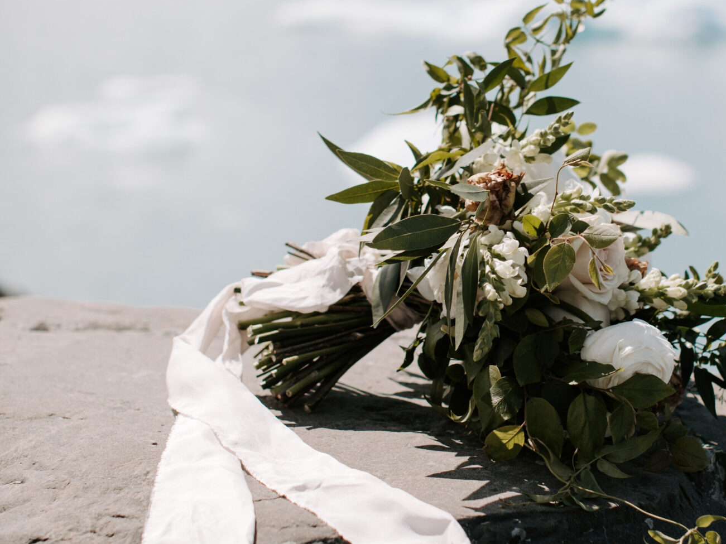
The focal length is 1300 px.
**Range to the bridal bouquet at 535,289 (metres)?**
0.94 m.

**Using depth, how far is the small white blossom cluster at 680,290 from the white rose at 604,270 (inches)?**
Approximately 3 in.

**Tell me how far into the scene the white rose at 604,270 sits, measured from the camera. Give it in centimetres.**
91 cm, roughly.

